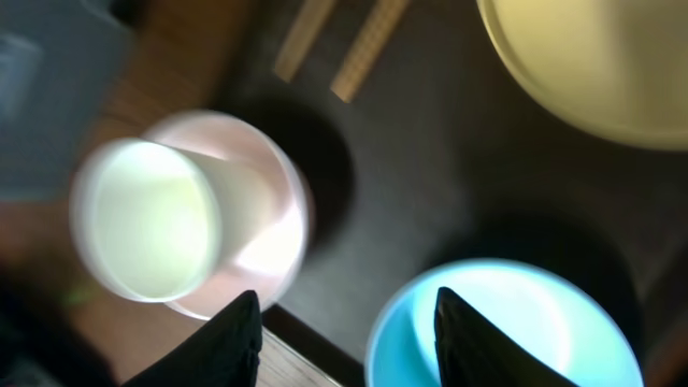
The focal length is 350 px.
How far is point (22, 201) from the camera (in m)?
0.305
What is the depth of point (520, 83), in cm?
18.4
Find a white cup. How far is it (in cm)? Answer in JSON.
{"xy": [137, 198], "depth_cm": 16.6}
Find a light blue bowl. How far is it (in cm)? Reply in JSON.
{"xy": [550, 317], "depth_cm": 18.4}
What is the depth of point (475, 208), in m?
0.204
